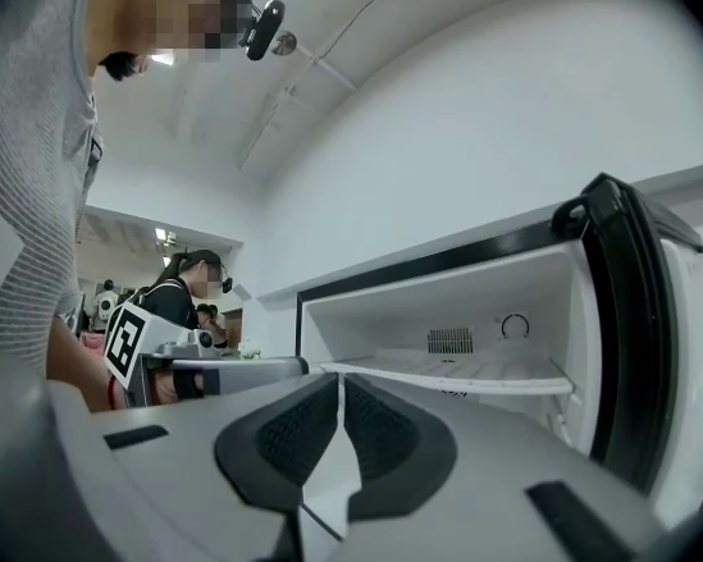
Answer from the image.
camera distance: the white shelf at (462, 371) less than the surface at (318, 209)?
Yes.
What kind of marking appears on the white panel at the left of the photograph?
A black-and-white square marker
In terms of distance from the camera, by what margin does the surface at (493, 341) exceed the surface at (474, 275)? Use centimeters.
Relative to the surface at (474, 275), the surface at (493, 341) is further back by 12.9 cm.
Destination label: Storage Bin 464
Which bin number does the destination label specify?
The destination label specifies bin number 464.
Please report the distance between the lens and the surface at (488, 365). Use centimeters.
Looking through the camera, the surface at (488, 365) is about 28.0 cm away.
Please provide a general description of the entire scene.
The photograph shows a wide-angle view from a gripper with black fingers, positioned before an open refrigerator with a white interior. People wearing devices on their heads stand on the left side of a room with white walls. Another gripper-like device bearing a black-and-white marker is visible nearby.
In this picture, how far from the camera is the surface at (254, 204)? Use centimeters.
The depth of the surface at (254, 204) is 227.7 cm.
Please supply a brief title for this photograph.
Gripper Before an Open Refrigerator
